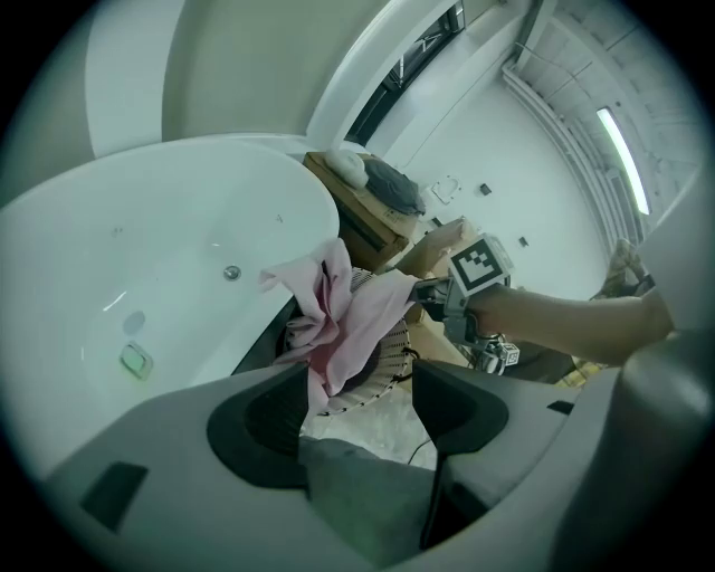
I'd like the distance from the camera to the spot at pixel [237, 177]. (Unit: cm) Number only.
46.4

the depth at the spot at pixel [314, 129], in cm? Number only.
79.7

For this image, is the spot at pixel [352, 186] less than 35 centimeters away from the camera? Yes or no?
no

The spot at pixel [314, 129] from the spot at pixel [352, 186], distance, in cm? Number only.
68.2

Along the viewing direction, how far away is the spot at pixel [215, 205], in cm? Number only.
49.0

Where along the depth axis is the spot at pixel [356, 422], counting from the camera, in cm? Number only.
66.4

